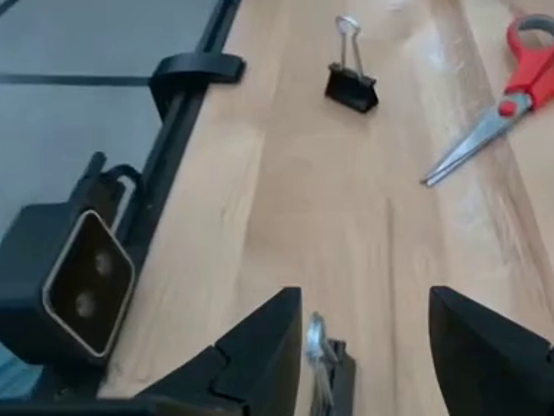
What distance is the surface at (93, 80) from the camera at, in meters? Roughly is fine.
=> approx. 1.89 meters
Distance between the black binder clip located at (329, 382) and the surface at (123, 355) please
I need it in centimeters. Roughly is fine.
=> approx. 8 centimeters
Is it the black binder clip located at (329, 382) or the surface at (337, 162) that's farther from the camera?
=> the surface at (337, 162)
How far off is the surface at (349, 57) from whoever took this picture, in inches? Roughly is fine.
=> approx. 13 inches
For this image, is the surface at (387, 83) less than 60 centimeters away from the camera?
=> yes
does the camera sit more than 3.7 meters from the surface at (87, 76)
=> no
